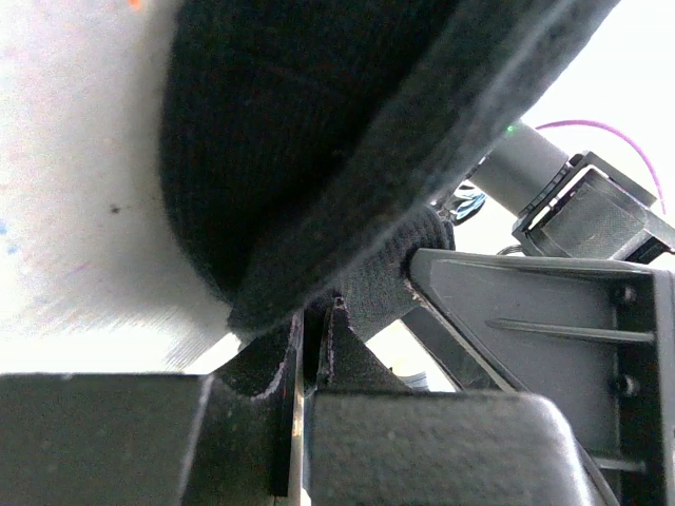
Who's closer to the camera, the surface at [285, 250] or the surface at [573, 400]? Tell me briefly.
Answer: Looks like the surface at [285, 250].
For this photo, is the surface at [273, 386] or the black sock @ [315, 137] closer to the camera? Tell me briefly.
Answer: the surface at [273, 386]
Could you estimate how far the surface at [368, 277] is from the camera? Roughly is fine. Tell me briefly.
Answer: Estimated at 6 inches.
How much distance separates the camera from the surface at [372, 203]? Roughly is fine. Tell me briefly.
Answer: Roughly 4 inches.
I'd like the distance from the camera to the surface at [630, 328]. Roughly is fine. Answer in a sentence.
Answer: The camera is 5 inches from the surface at [630, 328].
